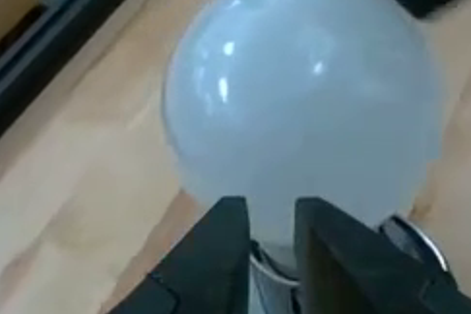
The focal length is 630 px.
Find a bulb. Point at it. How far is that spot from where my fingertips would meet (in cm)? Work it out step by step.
Where the fingertips would meet: at (272, 224), depth ≈ 11.0 cm
Bulb: at (301, 92), depth ≈ 11.8 cm
Forward = object depth - fingertip depth = 11.8 - 11.0 = 0.8 cm
Right of the fingertips ≈ 0.6 cm
Down from the fingertips ≈ -2.3 cm
Straight-line distance = √(forward² + right² + down²) = √(0.8² + 0.6² + (-2.3)²) = 2.5 cm
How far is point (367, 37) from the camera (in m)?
0.122
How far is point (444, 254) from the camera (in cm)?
23.9
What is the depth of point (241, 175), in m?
0.122
